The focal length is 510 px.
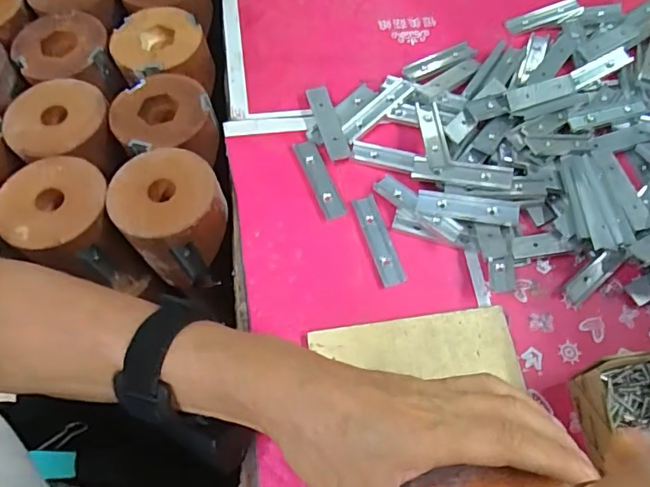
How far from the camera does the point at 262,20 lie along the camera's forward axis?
0.503 m

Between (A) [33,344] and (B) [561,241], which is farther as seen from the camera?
(B) [561,241]

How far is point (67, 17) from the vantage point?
0.483 metres

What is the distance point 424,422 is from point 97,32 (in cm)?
43.6

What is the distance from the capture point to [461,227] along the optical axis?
397 millimetres

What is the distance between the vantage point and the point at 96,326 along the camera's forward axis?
0.932 feet

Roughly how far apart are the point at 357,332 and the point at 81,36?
357mm

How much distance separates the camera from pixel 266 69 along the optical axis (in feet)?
1.560

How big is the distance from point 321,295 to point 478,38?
0.997ft

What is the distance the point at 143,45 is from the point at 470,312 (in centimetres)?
36.6

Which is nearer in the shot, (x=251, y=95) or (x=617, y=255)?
(x=617, y=255)

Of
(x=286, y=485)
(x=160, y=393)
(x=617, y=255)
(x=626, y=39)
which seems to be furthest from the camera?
(x=626, y=39)

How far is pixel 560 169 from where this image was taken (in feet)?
1.333

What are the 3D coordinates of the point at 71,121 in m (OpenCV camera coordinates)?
(-0.198, -0.096, 0.429)

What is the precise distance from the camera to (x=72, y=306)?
29.1 centimetres

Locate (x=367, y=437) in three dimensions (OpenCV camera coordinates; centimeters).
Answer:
(2.0, 9.0, 23.8)

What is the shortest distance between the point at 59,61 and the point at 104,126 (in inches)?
3.52

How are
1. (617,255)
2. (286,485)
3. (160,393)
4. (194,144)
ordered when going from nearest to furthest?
(160,393) → (286,485) → (617,255) → (194,144)

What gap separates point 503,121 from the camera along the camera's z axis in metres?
0.433

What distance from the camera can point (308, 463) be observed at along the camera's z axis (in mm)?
247

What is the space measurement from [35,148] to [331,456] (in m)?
0.334

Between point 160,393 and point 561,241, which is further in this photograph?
point 561,241

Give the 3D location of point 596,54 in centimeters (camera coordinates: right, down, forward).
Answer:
(26.4, -18.3, 47.3)
